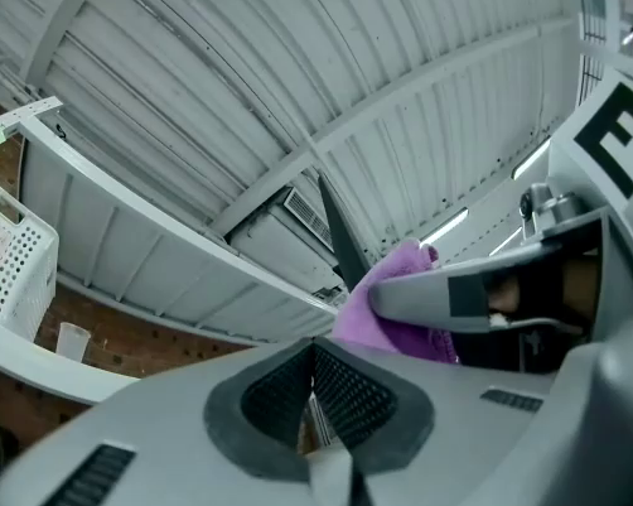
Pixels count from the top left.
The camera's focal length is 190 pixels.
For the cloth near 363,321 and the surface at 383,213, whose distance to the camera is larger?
surface at 383,213
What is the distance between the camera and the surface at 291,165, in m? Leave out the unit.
1.225
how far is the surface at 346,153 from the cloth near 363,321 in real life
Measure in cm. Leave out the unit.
163.4
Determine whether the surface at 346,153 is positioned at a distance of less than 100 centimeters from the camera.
no
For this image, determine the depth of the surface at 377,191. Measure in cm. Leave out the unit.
186.3
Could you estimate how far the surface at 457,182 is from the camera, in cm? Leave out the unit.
206.4
